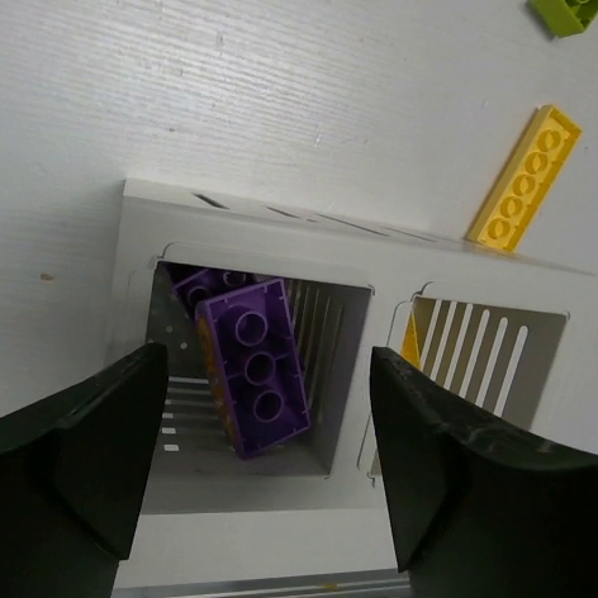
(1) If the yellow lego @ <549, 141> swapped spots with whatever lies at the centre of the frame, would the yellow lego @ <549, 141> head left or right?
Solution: left
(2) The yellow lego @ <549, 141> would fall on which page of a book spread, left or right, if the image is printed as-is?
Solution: right
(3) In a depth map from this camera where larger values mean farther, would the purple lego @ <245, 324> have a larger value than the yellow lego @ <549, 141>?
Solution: no
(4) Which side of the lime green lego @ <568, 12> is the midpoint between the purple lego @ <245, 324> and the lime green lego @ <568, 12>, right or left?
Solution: left
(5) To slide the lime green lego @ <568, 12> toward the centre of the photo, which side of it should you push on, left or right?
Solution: right
